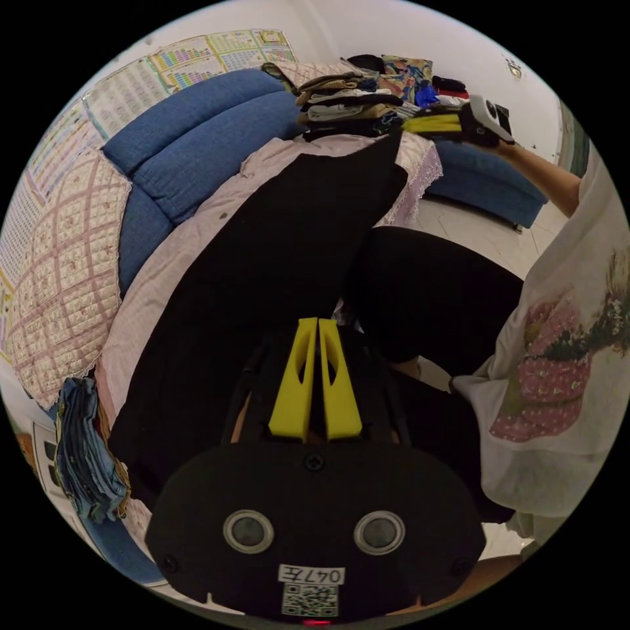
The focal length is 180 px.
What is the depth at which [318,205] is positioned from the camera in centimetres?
42.8

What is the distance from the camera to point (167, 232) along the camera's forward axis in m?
0.722

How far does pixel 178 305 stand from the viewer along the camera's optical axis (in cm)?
40.6

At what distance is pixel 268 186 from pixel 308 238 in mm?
374

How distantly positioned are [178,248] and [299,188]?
56.8 centimetres

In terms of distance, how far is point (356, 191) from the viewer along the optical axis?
1.416 ft

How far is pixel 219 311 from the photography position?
0.364 meters

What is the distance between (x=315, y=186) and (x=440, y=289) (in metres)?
0.464

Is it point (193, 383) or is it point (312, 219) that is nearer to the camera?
point (193, 383)

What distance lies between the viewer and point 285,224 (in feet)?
1.391

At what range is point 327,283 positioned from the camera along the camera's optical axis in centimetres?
33.1

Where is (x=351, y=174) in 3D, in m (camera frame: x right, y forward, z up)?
(0.105, 0.475, 0.470)

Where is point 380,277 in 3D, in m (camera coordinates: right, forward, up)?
(0.112, 0.316, 0.081)

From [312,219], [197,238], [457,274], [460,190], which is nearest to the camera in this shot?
[457,274]

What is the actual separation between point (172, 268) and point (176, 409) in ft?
1.773

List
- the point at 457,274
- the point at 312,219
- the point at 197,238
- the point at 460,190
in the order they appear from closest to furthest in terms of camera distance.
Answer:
1. the point at 457,274
2. the point at 312,219
3. the point at 197,238
4. the point at 460,190

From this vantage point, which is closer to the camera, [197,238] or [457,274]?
[457,274]

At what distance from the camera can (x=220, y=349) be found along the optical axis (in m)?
0.329

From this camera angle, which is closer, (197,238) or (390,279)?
(390,279)

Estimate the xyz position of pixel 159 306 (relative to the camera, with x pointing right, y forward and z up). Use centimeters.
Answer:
(-53.7, 48.6, 5.2)

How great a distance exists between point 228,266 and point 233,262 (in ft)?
0.056

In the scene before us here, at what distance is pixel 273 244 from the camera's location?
1.324 ft

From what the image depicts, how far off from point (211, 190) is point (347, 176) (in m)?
0.781
